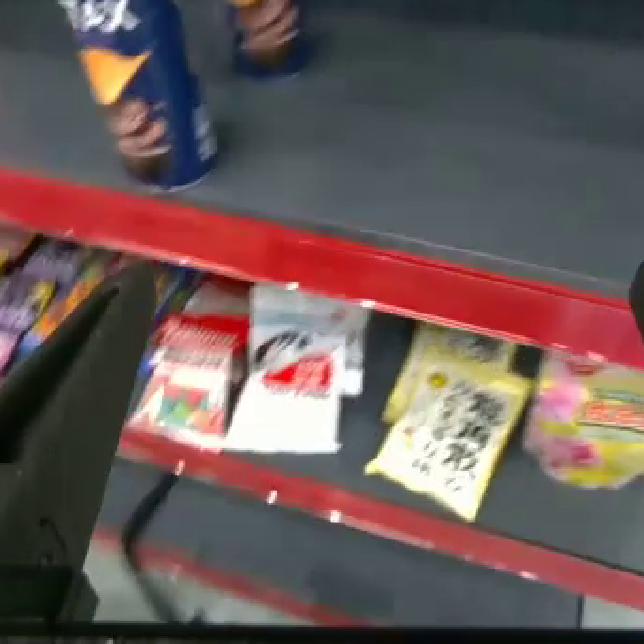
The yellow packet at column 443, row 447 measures 11.6 centimetres across.
